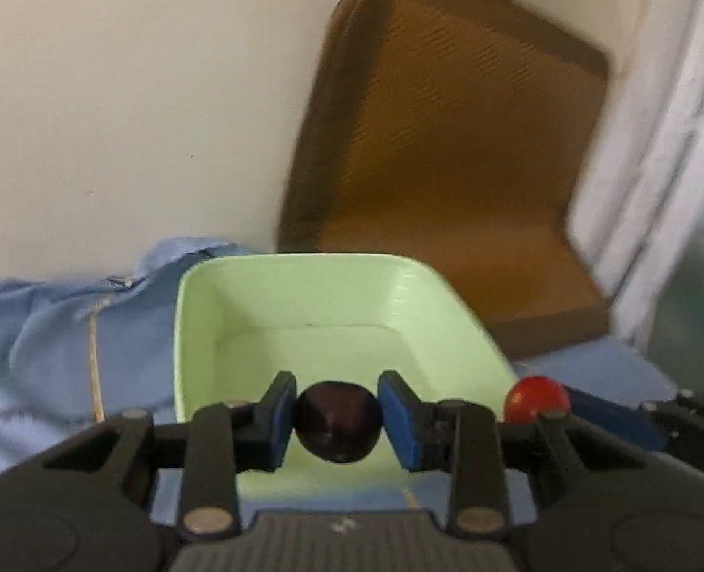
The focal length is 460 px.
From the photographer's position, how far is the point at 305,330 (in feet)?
1.05

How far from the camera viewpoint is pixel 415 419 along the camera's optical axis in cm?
11.1

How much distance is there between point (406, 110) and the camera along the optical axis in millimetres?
319

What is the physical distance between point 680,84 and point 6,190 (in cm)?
68.3

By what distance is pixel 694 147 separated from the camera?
0.40 metres

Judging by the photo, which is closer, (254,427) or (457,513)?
(457,513)

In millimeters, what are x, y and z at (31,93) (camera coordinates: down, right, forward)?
(-118, -198, 215)

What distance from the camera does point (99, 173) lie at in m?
0.27

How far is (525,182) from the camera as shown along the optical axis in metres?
0.43

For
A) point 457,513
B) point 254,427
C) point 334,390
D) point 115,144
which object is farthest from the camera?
point 115,144

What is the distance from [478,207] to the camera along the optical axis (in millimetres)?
421

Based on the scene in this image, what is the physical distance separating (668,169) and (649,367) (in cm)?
24.6

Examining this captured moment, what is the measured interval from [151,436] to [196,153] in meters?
0.25

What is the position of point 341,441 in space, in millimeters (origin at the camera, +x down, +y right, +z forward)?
(45, -3, 127)

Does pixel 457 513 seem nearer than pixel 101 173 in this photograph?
Yes

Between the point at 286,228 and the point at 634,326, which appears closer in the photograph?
the point at 286,228

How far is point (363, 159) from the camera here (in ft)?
1.09

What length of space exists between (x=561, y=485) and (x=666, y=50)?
1.850 feet

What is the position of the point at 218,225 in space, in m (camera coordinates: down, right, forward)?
(-0.045, -0.101, 0.337)

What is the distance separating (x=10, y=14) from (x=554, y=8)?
440 mm

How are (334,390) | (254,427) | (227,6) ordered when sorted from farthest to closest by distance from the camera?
(227,6) → (334,390) → (254,427)

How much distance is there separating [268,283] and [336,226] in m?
0.09

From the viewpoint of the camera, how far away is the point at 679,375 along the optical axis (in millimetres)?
460
